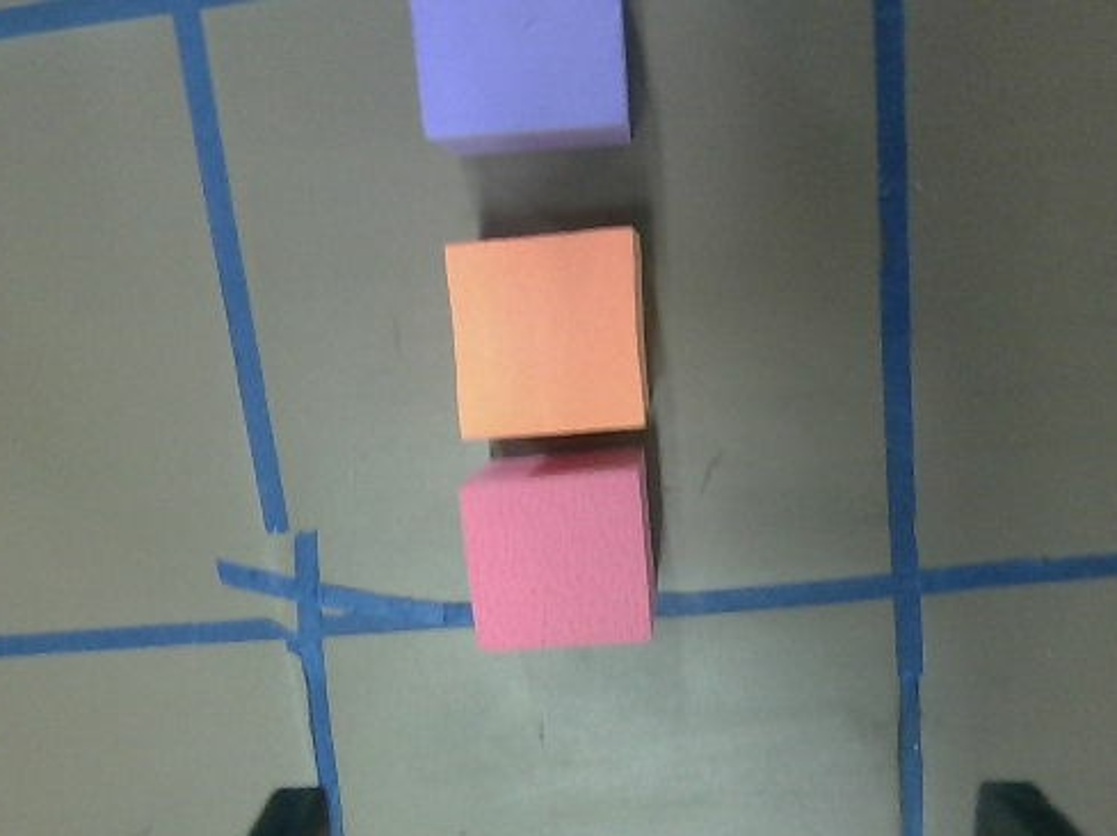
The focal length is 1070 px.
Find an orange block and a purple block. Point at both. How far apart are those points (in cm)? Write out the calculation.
Orange block: pixel (544, 307), depth ≈ 33.0 cm
Purple block: pixel (519, 74), depth ≈ 30.8 cm
Offset across the image ≈ 6.3 cm
Depth offset = 33.0 − 30.8 = 2.2 cm
Total distance = √(offset across the image² + depth offset²) = √(6.3² + 2.2²) = 6.7 cm
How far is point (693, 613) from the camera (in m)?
0.41
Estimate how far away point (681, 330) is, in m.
0.38
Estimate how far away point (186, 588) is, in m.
0.43
